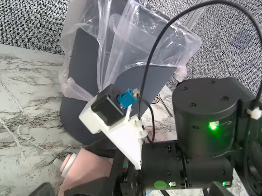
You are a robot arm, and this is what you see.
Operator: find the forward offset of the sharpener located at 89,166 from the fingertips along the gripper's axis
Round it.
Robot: 4 in
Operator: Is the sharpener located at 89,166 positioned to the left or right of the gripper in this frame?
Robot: Left
